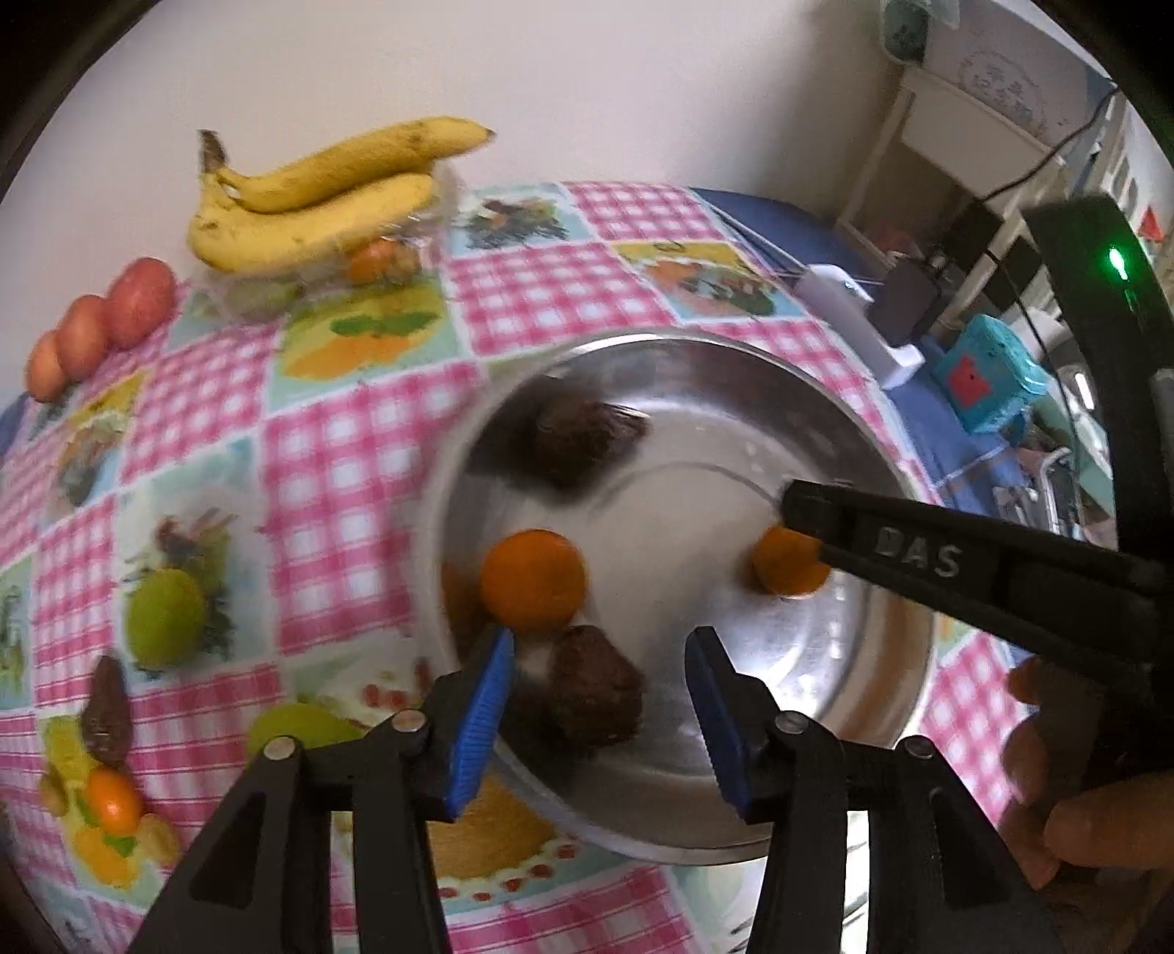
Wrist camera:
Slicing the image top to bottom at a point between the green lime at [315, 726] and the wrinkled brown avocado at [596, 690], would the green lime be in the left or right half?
Left
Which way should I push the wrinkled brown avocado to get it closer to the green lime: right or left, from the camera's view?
Left
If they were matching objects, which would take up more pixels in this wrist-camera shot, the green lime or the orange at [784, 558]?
The green lime
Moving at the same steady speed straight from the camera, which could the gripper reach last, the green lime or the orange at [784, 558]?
The orange
